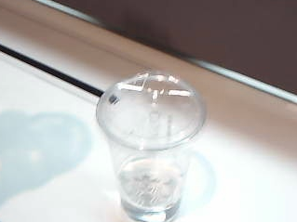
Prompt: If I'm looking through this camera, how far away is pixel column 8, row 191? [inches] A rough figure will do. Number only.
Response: 19

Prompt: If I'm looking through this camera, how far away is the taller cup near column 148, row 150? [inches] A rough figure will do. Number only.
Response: 13

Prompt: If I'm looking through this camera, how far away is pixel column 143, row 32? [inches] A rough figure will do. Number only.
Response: 26

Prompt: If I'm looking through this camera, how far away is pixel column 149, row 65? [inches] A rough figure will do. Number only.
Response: 26

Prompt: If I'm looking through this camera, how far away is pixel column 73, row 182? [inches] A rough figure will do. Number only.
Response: 19

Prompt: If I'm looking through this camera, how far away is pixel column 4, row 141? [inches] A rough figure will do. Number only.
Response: 21

